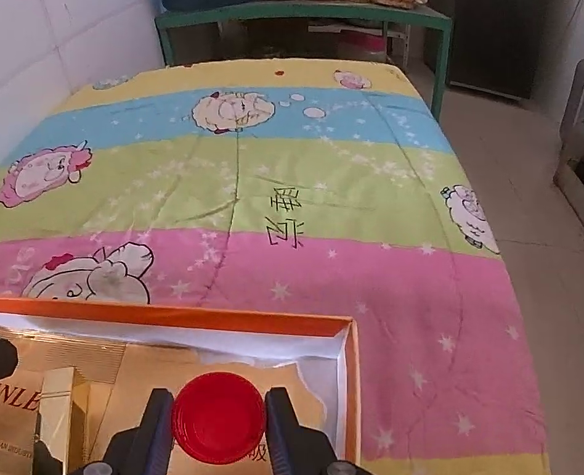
The distance separating the red cap located at [218, 417] and pixel [499, 461] is roughly 13.7 cm.
Between pixel [518, 140] and pixel [448, 100], the distance is 41.0 cm.
Judging by eye, pixel [518, 140] is 149.5 cm from the camera.
